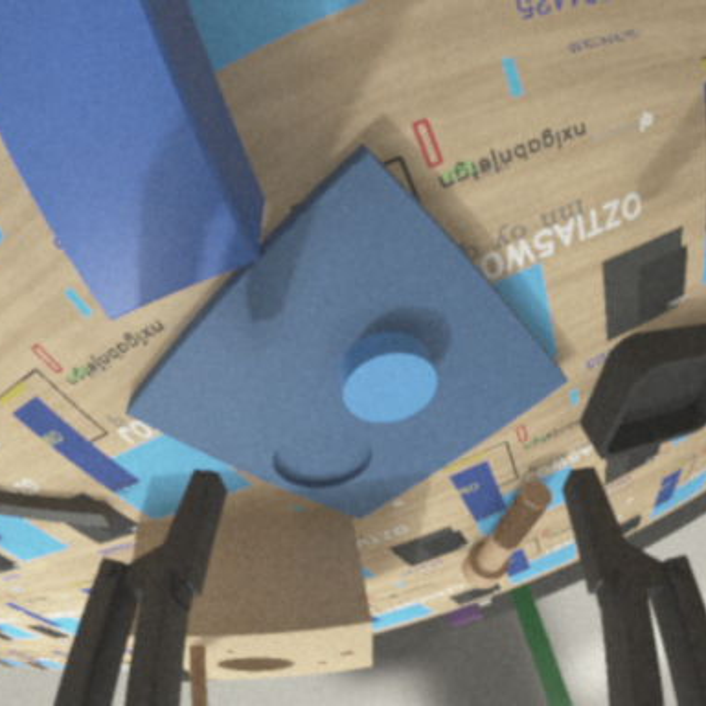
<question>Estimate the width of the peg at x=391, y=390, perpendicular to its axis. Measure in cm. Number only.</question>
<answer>3.2</answer>
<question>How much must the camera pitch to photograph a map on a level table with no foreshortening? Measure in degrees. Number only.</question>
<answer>41</answer>
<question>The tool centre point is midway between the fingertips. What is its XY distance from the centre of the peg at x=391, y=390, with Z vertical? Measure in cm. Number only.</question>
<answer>0.7</answer>
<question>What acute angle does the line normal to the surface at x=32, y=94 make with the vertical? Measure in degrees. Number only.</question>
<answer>0</answer>
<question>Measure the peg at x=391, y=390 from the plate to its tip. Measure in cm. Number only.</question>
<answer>1.1</answer>
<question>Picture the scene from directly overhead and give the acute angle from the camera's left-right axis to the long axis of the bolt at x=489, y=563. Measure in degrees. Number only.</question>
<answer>85</answer>
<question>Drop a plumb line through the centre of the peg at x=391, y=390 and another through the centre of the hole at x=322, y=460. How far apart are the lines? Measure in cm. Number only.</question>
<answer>5.5</answer>
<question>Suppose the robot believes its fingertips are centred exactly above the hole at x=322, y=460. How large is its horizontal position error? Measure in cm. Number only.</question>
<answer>5.3</answer>
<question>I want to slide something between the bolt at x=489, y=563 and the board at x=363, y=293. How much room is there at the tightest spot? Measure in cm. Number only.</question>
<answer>6.0</answer>
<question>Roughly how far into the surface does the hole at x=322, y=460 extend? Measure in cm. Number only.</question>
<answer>0.4</answer>
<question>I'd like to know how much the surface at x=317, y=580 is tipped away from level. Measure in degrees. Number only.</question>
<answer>90</answer>
